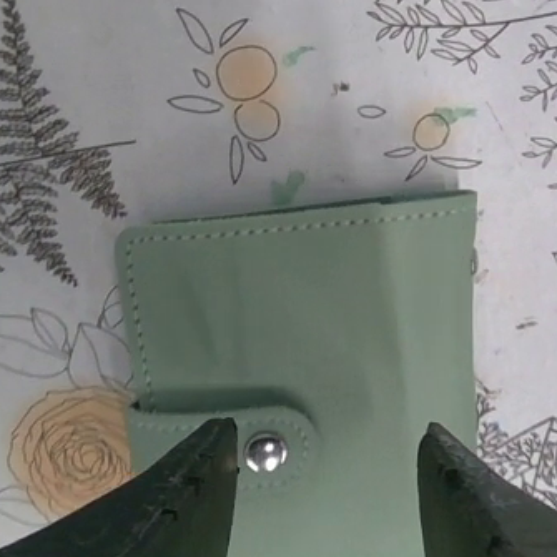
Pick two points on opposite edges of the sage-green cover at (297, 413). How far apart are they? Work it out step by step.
Actual size ≈ 8.3 cm
Edge pixels: (130, 428), (475, 399)
Size in pixels = √((475 - 130)² + (428 - 399)²) = 346 px
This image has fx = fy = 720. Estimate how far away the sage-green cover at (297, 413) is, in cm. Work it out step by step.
Distance from the camera = focal length × actual size / size in pixels = 720 × 8.3 / 346 = 17.3 cm
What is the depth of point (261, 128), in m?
0.156
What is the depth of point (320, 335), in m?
0.160
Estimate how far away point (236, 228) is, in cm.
15.4
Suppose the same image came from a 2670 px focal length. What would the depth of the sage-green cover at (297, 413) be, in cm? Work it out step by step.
Distance from the camera = focal length × actual size / size in pixels = 2670 × 8.3 / 346 = 64.0 cm
